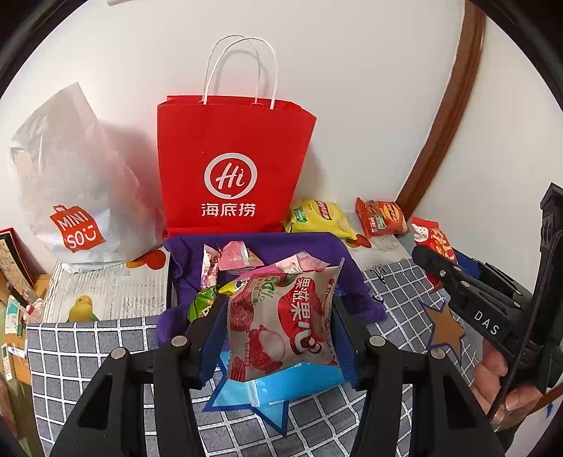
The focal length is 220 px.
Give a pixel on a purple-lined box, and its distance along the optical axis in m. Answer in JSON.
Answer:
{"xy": [299, 246], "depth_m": 0.444}

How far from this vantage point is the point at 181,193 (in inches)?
12.50

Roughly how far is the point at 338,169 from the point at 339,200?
0.102 meters

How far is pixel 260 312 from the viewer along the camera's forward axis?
0.102 m

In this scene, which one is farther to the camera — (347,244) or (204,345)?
(347,244)

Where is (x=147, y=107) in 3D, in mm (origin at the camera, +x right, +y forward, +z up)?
(-225, 267, 237)

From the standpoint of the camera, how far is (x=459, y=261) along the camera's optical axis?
0.504 feet

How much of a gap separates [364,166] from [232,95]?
1.239ft

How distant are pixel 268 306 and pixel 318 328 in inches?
1.05

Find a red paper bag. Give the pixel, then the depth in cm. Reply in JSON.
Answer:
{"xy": [232, 165], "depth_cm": 31.0}

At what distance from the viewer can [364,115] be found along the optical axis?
15.89 inches

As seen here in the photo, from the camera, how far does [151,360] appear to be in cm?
6.5

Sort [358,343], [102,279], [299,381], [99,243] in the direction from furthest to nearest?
[102,279]
[99,243]
[299,381]
[358,343]

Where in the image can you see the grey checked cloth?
(88, 352)

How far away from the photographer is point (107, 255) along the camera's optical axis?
0.292 metres

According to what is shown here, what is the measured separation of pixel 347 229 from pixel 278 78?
0.372 m

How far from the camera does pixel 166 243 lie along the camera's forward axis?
344 millimetres

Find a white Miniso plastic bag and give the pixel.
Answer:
[70,197]

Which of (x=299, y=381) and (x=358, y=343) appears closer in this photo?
(x=358, y=343)

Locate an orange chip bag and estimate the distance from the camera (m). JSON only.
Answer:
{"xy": [382, 216], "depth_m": 0.569}

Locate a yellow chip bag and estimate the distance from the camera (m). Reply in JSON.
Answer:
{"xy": [318, 218], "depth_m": 0.486}

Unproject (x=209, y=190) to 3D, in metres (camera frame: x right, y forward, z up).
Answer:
(-0.110, 0.330, 0.087)

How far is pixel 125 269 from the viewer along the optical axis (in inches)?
12.78
